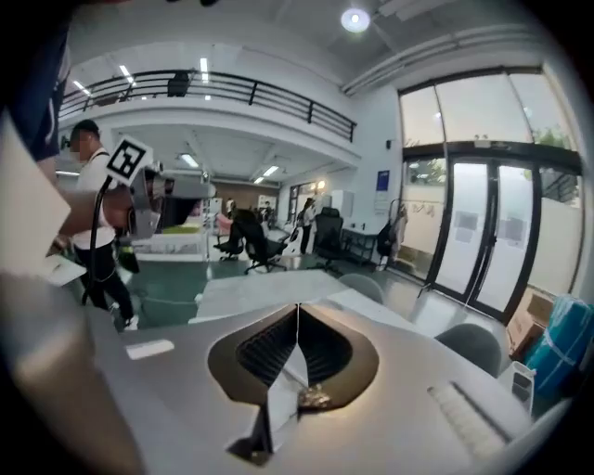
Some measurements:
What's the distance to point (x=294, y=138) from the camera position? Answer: 2.22 m
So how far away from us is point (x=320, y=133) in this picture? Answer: 2.34 m
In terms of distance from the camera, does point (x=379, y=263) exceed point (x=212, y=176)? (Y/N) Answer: N
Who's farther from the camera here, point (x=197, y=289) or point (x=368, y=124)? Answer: point (x=368, y=124)
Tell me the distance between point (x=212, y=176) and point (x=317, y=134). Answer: 4.42 m
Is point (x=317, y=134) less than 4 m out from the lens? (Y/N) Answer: Y
